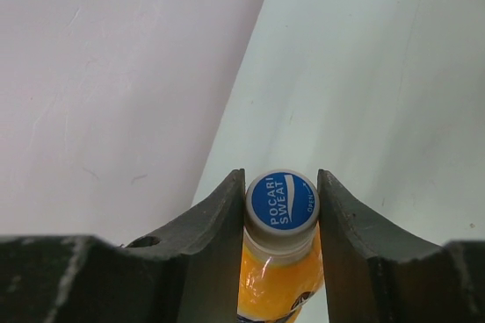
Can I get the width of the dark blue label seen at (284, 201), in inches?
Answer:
Around 1.0 in across.
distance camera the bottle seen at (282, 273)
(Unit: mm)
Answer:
About 152 mm.
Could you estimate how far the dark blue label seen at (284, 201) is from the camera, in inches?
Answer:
5.3 in, roughly.
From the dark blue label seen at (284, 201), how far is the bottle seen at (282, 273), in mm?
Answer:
Somewhere around 39 mm.
